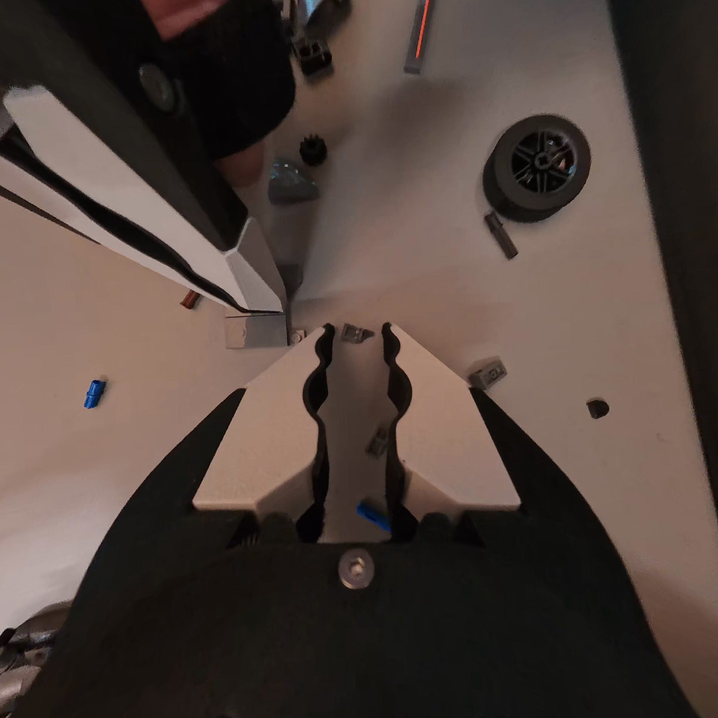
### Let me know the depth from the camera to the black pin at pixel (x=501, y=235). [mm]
~145 mm

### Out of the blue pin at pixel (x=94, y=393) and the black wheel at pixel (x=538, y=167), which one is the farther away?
the blue pin

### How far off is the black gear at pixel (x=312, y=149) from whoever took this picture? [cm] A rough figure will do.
~15 cm

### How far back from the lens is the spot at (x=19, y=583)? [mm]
~169 mm

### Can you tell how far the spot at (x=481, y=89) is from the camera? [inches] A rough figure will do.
~6 in

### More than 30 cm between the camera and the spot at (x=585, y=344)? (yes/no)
no

